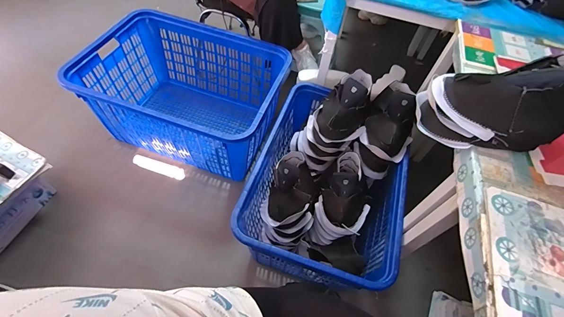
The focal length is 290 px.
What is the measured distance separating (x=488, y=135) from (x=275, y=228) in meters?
0.767

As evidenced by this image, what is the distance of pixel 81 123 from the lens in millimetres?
1454

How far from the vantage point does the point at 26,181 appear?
1039mm

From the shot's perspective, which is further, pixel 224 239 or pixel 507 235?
pixel 224 239

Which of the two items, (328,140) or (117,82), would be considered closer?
(328,140)

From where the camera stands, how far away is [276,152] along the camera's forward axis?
3.936ft

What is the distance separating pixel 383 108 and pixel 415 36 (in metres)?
1.366

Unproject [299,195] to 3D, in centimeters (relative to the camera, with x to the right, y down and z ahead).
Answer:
(6.7, 14.0, 108.5)

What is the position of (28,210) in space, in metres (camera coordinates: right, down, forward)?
(-1.015, 0.207, 1.149)

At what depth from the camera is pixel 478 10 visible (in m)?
0.946

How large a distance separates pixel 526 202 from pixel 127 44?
1602 mm

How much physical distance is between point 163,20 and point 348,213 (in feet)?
4.132

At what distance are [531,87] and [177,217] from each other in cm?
125.8

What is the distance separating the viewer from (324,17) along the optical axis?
1.111 metres

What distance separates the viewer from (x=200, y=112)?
1.604 m

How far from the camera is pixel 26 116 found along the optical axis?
1455mm

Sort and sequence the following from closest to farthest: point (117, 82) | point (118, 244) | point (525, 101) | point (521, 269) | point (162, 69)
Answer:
1. point (521, 269)
2. point (525, 101)
3. point (118, 244)
4. point (117, 82)
5. point (162, 69)

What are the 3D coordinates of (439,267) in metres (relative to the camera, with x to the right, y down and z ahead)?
(0.644, 0.445, 1.171)

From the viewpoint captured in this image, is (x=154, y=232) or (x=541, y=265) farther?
(x=154, y=232)

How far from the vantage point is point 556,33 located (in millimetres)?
916

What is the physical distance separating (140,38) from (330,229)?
4.288 feet

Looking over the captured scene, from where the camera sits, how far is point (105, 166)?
53.30 inches

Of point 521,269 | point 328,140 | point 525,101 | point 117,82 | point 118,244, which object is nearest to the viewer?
point 521,269
